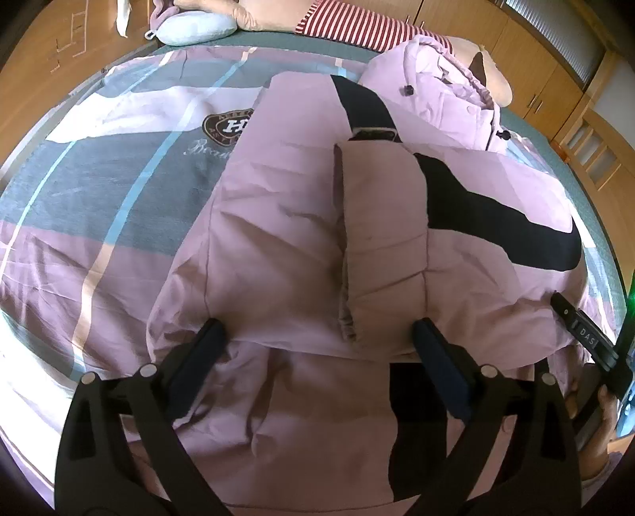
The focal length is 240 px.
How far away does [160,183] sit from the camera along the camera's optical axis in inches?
7.43

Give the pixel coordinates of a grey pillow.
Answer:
[190,28]

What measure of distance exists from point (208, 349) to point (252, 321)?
0.086ft

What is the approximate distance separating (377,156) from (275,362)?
11.9 cm

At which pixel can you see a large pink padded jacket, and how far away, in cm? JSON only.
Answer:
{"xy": [277, 222], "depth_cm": 12.9}

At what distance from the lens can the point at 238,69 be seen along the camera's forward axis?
33.6cm

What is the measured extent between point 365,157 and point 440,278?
0.074 metres

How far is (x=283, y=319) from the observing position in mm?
111

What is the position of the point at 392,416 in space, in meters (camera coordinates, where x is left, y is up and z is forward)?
(-0.041, -0.090, 0.108)

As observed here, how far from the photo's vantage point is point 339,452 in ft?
0.296

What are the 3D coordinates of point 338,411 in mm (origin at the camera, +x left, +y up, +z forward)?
(-11, -80, 104)

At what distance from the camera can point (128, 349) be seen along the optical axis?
11.9 centimetres

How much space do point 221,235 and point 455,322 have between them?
0.440 ft

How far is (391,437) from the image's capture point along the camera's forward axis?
0.100 meters

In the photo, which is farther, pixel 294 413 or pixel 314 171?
pixel 314 171

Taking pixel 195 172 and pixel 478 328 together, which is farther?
pixel 195 172

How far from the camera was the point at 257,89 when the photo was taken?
29.8 centimetres

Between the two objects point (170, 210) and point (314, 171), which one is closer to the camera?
point (314, 171)

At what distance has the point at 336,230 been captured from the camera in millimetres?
128
